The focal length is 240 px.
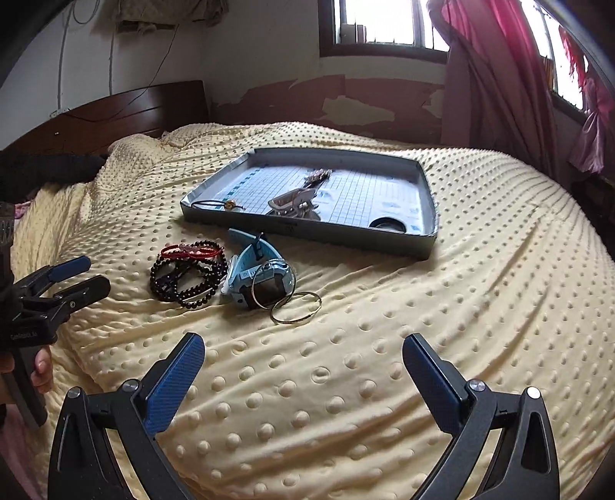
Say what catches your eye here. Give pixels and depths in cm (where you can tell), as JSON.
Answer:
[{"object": "thin gold ring", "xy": [296, 308]}, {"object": "bead", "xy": [230, 204], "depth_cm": 30.6}, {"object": "yellow dotted blanket", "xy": [384, 346], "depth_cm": 15.0}, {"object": "blue watch", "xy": [260, 275], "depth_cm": 19.1}]

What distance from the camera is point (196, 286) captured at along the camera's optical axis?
22.5cm

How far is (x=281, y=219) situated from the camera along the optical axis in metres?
0.256

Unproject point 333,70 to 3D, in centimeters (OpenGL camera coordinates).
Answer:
(15.2, 98.7, -87.5)

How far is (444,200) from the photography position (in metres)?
0.315

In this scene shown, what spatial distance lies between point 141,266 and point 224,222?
0.393ft

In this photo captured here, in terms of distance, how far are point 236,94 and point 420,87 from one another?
108.5cm

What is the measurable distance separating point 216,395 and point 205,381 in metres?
0.014

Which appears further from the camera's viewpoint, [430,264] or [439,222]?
[439,222]

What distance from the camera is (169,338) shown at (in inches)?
7.03

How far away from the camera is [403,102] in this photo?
0.830 m

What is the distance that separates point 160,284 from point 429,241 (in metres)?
0.285

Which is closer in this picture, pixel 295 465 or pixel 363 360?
pixel 295 465

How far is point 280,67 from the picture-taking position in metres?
0.964

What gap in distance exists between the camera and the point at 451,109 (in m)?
0.699

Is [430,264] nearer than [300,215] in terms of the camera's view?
Yes

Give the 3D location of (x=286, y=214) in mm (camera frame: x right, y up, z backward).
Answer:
(-19, 61, -269)

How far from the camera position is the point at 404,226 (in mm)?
273
